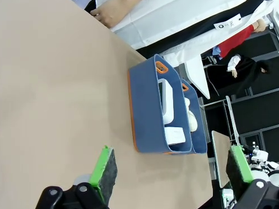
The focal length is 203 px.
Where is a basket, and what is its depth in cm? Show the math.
Location: (146, 104)
Opposite edges: (149, 58), (164, 152)
Span in the image = √((164 − 149)² + (152 − 58)²) = 95 px
Actual span ≈ 25.4 cm
Depth = focal length × actual span ÷ span in the image = 203 × 25.4 ÷ 95 = 54.3 cm
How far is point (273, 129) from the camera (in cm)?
438.1
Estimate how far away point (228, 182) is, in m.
2.017
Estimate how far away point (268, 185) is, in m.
0.088
